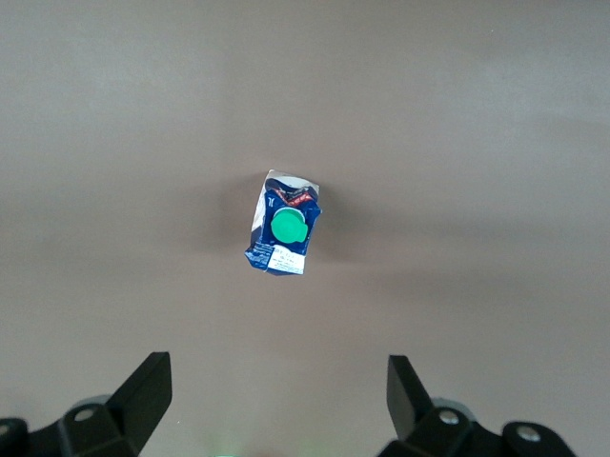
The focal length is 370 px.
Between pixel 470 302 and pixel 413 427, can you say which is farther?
pixel 470 302

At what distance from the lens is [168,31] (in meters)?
0.49

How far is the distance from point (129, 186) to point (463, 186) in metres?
0.49

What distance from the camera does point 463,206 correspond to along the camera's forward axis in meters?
0.55

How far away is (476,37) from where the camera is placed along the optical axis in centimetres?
49.1

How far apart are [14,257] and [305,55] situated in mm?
534

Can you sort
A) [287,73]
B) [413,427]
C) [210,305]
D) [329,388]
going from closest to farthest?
[413,427] < [287,73] < [210,305] < [329,388]

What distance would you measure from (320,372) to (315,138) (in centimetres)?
38.4

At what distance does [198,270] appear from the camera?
57.3 centimetres

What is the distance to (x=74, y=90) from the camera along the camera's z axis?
1.653ft

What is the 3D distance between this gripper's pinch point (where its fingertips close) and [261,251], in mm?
205

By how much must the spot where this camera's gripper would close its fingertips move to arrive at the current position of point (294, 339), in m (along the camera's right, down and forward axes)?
(-0.009, 0.120, 0.442)

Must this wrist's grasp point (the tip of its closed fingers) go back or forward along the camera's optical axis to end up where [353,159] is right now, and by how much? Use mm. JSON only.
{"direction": "forward", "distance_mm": 368}

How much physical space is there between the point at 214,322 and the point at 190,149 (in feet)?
0.90

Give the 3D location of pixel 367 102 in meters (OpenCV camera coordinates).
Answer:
(0.084, -0.178, 0.512)

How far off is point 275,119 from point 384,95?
154mm

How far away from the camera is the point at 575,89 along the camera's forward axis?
50.9cm

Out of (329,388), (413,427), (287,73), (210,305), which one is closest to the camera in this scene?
(413,427)

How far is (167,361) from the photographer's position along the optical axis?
161 mm

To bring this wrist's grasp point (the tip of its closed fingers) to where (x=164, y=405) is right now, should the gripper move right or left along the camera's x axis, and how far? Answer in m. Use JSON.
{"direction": "left", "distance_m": 0.047}

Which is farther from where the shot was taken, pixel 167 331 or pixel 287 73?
pixel 167 331

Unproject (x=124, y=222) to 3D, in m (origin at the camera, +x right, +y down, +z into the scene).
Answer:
(-0.275, -0.012, 0.552)

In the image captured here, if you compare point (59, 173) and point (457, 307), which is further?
point (457, 307)

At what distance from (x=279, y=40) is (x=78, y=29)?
10.51 inches

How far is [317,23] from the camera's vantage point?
0.48 metres

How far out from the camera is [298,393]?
632 millimetres

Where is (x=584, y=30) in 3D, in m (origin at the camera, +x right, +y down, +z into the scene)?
(0.371, -0.267, 0.490)
